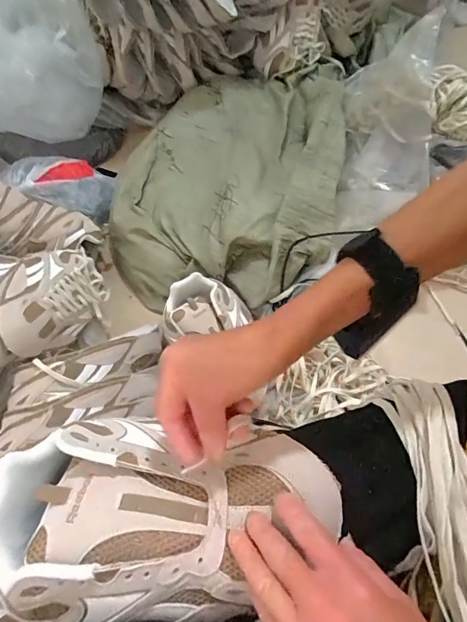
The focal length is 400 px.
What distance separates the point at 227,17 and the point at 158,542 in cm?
92.6

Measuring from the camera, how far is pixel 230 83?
95.1 cm

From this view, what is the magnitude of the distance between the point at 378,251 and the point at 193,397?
0.151 m

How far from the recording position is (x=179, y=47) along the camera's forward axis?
868mm

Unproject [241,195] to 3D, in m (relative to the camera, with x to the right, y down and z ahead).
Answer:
(0.016, -0.230, 0.776)

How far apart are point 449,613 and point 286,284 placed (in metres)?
0.549

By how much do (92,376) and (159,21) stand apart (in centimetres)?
74.3

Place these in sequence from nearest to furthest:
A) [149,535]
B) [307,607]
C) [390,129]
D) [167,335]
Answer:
[307,607], [149,535], [167,335], [390,129]

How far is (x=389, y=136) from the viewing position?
78.8cm

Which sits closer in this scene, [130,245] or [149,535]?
[149,535]

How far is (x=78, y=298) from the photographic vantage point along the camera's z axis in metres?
0.708

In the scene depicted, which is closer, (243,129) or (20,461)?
(20,461)

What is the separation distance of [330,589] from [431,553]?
0.098 meters

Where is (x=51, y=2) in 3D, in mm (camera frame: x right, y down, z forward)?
(-396, -673, 826)

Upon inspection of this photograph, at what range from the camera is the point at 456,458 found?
293 mm

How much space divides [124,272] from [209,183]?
0.857 ft

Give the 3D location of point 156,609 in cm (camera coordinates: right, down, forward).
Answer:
(-5.0, 19.1, 27.0)

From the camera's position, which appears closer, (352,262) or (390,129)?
(352,262)

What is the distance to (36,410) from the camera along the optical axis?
22.31 inches

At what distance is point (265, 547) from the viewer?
0.829 ft

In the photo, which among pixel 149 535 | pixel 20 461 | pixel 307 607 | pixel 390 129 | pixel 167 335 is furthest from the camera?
pixel 390 129

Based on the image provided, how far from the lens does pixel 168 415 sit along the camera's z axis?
0.270m

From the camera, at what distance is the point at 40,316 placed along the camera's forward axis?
2.094 feet
